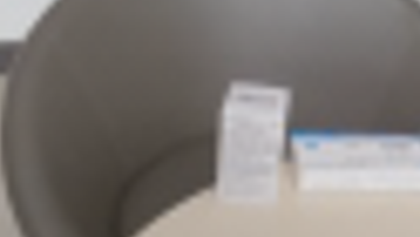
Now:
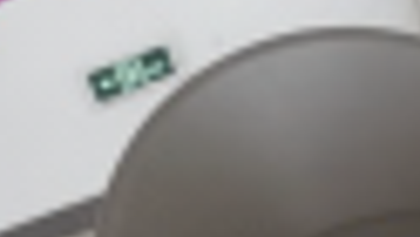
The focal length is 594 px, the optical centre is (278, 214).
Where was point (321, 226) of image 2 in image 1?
hidden
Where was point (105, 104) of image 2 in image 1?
out of view
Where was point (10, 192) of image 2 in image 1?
out of view
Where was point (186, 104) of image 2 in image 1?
out of view
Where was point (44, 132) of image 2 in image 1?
out of view
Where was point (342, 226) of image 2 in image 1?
hidden
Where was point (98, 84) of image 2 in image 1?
out of view
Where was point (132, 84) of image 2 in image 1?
out of view
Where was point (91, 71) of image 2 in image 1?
out of view
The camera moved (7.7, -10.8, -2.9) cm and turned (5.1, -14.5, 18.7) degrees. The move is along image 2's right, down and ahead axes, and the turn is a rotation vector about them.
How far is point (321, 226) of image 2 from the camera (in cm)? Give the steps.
Same point in image 1: hidden, so can't triangulate
Depth ≈ 110.6 cm
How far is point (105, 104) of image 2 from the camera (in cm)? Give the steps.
Same point in image 1: out of view, so can't triangulate
Depth ≈ 229.1 cm
